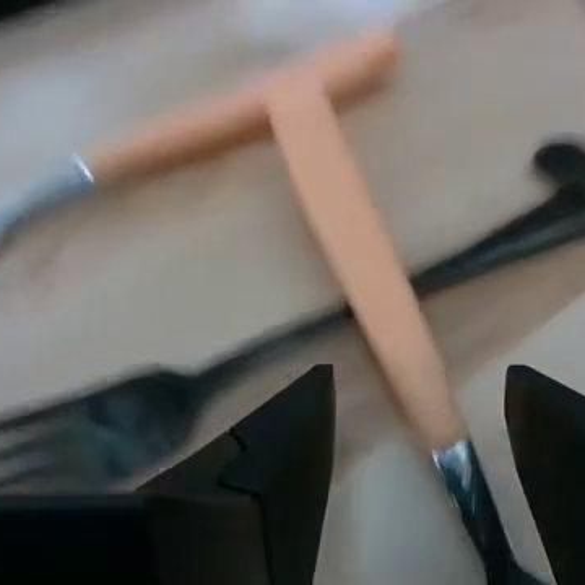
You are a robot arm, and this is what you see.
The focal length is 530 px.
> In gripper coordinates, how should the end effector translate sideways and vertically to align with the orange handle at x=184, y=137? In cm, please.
To center the orange handle at x=184, y=137 on the tool axis, the gripper moves 6.7 centimeters left and 4.7 centimeters up.
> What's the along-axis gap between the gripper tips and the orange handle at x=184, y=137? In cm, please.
The forward offset of the orange handle at x=184, y=137 from the gripper's fingertips along the gripper's pointing direction is 6.9 centimeters.
